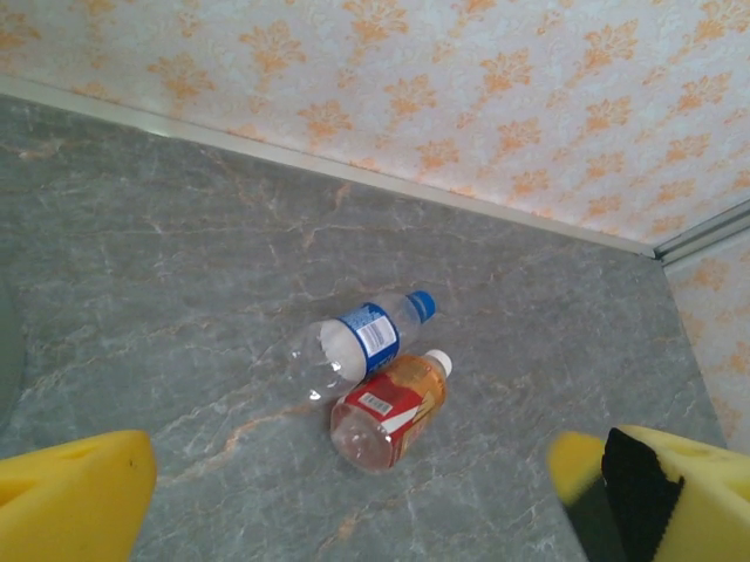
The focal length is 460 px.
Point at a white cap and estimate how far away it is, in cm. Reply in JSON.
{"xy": [436, 354], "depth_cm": 43.6}
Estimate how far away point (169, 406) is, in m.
0.344
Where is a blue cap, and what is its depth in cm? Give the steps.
Pixel: (423, 301)
Edges: (417, 292), (430, 316)
Size in pixels = √((430 - 417)² + (316 - 292)²) = 27 px
Real size ≈ 2.7 cm
Depth = focal length × real size / size in pixels = 460 × 2.7 / 27 = 46.0 cm
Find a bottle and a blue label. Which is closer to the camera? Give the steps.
Bottle: pixel (383, 415), depth ≈ 33.9 cm
Blue label: pixel (376, 334), depth ≈ 38.2 cm
Compare the depths: 33.9 < 38.2
Closer to the camera: bottle
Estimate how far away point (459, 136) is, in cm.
52.3
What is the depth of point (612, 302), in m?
0.634
